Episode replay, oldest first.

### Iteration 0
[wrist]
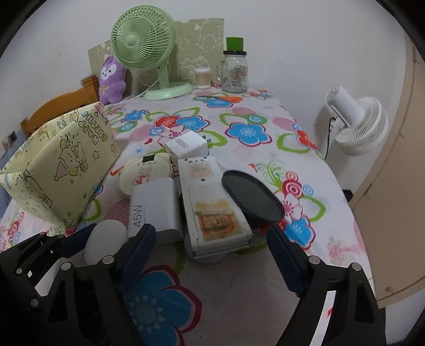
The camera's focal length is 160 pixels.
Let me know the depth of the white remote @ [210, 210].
Roughly 128 mm

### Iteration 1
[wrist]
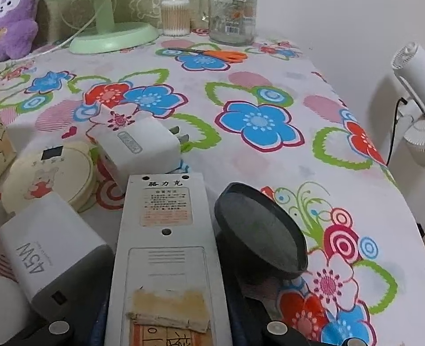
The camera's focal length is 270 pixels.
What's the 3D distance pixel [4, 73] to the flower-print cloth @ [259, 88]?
Roughly 442 mm
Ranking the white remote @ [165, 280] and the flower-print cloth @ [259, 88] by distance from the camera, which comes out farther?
The flower-print cloth

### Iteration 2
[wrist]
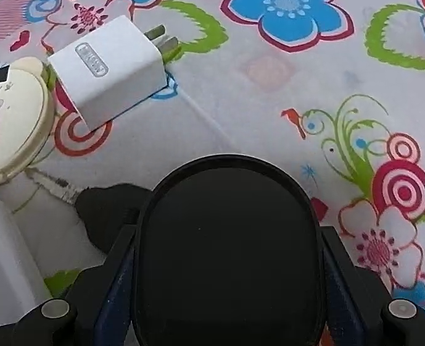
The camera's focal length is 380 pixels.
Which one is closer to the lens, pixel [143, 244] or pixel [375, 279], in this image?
Pixel [375, 279]
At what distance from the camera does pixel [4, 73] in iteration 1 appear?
Roughly 377 mm
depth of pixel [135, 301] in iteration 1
Roughly 88 mm

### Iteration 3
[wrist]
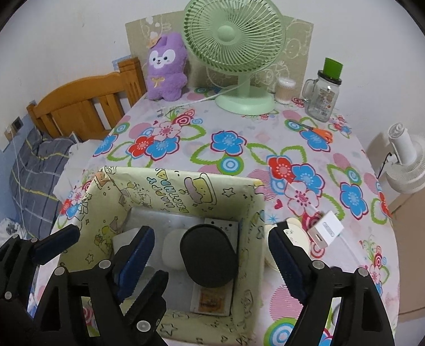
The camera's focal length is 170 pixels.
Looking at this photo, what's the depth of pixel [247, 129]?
Roughly 382 mm
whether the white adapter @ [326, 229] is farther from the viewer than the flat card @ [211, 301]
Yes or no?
Yes
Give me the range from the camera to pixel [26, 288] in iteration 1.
Roughly 90 mm
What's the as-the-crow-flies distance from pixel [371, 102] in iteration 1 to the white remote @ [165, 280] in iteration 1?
Roughly 767 mm
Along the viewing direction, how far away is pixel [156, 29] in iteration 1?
Roughly 482 mm
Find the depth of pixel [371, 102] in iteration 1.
Roughly 655 mm
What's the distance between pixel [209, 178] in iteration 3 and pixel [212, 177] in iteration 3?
Roughly 4 mm
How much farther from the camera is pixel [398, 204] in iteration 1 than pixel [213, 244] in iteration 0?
82 mm
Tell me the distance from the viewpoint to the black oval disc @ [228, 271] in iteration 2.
Roughly 107 mm
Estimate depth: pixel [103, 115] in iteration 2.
Roughly 171 mm
